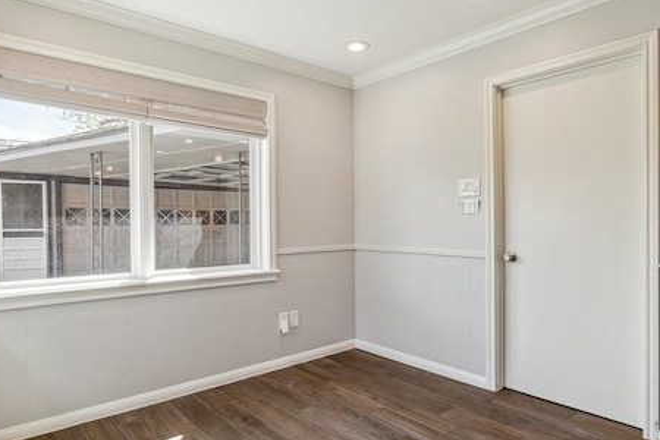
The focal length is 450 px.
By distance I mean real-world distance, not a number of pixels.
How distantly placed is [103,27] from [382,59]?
6.70 ft

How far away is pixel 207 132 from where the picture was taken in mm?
3357

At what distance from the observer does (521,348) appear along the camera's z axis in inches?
122

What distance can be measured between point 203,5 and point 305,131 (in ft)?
4.37

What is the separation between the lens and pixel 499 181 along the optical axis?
3156mm

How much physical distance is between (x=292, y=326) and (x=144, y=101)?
2.04 m

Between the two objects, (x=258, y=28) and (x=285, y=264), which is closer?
(x=258, y=28)

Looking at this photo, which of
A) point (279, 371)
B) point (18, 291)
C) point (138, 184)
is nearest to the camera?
point (18, 291)

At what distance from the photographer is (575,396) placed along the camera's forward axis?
283cm

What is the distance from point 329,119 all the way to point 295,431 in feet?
8.43

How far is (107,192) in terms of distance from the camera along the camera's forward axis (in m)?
2.95

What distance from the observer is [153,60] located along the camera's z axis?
301cm

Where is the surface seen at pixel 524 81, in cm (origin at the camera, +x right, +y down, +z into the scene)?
(131, -93, 303)

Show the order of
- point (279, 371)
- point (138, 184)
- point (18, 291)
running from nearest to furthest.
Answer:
1. point (18, 291)
2. point (138, 184)
3. point (279, 371)

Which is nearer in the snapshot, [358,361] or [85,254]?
[85,254]

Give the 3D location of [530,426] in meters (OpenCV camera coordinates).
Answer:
(1.19, 1.23, 2.62)

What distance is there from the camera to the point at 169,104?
3058 millimetres

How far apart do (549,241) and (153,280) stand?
2.65 metres

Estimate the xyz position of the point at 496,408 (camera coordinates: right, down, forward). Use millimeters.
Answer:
(1079, 1223, 2865)

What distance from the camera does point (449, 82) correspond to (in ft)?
11.2

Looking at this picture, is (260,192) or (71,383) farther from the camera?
(260,192)

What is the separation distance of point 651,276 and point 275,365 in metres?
2.63

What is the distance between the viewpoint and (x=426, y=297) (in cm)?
359
